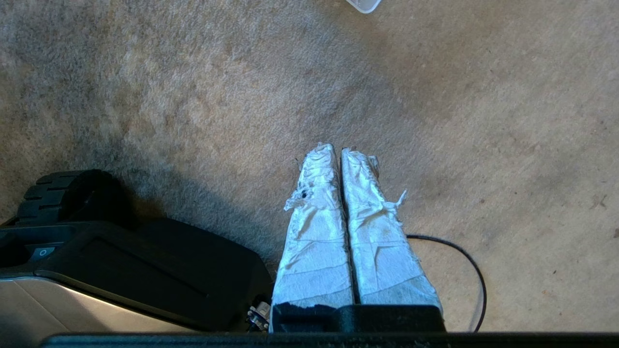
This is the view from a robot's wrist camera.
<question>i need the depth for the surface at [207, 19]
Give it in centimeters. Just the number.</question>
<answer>38.5</answer>
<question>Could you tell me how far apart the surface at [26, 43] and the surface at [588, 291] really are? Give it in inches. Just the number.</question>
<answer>39.5</answer>
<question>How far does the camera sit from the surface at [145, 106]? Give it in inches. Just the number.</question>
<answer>17.0</answer>
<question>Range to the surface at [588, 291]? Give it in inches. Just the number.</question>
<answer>23.5</answer>
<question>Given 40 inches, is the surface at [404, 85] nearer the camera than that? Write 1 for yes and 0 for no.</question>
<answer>1</answer>
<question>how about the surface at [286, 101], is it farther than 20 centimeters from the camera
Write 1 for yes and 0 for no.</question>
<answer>1</answer>
